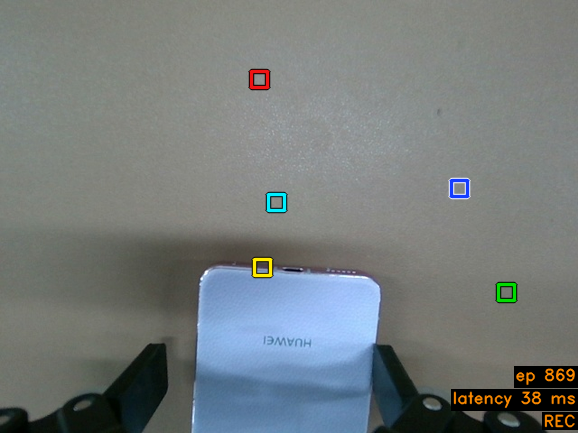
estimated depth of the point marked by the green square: 16.1 cm.
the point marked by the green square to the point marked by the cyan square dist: 11.4 cm.
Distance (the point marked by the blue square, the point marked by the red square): 10.1 cm.
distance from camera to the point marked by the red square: 14.9 cm.
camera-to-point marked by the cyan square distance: 15.4 cm.
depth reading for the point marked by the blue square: 15.6 cm.
